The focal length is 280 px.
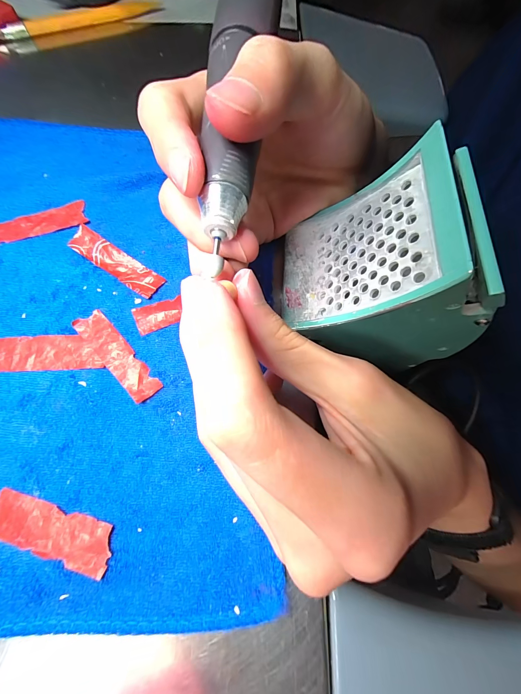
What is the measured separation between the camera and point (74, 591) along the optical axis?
0.121m

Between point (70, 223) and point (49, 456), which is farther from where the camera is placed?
point (70, 223)

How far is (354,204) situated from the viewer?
0.515 ft

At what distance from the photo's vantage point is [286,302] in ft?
0.535

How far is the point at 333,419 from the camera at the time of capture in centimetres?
10.0

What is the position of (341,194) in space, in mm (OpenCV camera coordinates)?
(49, -91, 170)

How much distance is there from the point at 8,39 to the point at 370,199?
0.331m

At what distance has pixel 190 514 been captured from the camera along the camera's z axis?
0.438 ft

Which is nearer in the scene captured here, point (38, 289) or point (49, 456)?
point (49, 456)

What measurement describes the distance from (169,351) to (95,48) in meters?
0.311

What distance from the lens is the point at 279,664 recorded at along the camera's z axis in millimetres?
120

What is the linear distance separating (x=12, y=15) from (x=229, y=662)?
467 millimetres

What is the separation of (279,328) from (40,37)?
0.347 meters

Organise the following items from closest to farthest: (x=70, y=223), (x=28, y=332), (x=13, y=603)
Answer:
(x=13, y=603)
(x=28, y=332)
(x=70, y=223)

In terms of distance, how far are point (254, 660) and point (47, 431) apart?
0.455ft

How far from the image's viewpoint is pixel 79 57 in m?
0.260

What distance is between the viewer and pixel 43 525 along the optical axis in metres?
0.127

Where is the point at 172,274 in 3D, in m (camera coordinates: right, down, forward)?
(-0.053, -0.044, 0.171)

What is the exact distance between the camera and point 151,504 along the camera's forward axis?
0.439ft

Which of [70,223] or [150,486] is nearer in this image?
[150,486]

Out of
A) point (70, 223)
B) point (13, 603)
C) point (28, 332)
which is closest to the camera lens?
point (13, 603)

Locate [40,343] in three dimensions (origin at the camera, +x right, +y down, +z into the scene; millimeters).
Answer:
(-118, -2, 153)

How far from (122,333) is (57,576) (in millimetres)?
112
